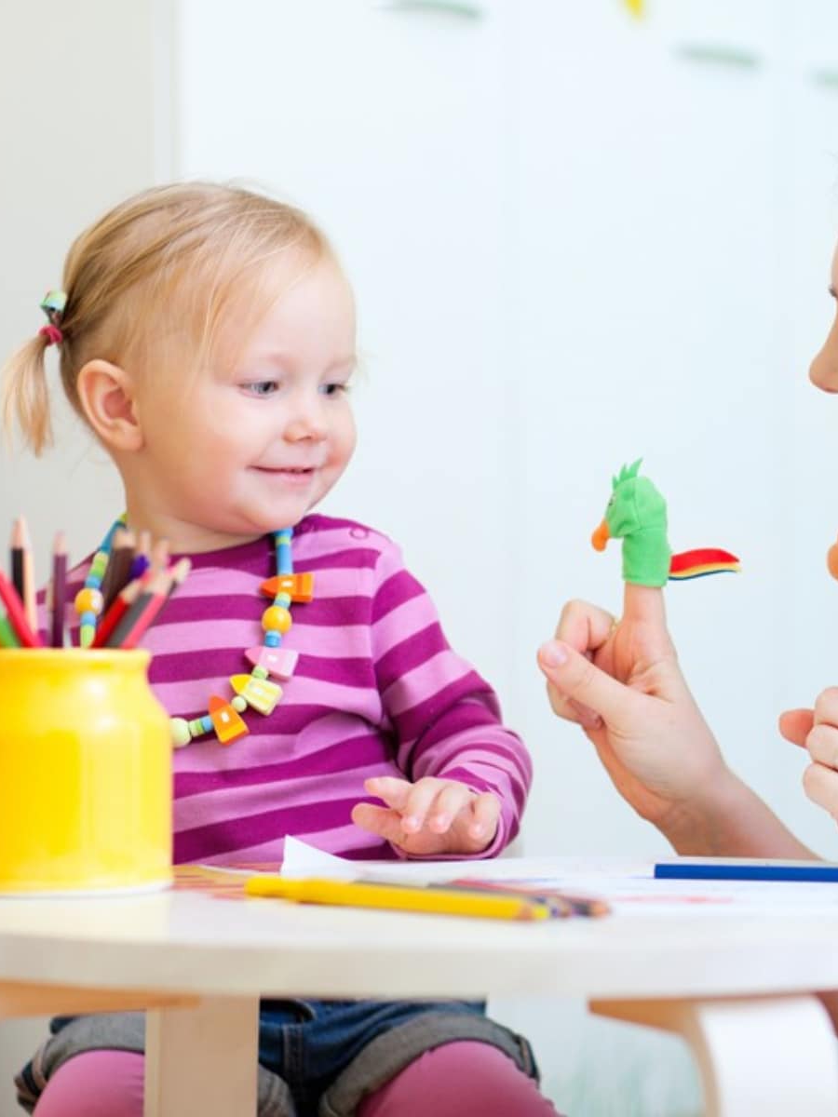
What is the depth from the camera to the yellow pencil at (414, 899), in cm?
163.0
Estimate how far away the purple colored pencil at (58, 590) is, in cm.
173.0
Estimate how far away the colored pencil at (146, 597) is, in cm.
172.4
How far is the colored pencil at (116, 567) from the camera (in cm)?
175.1
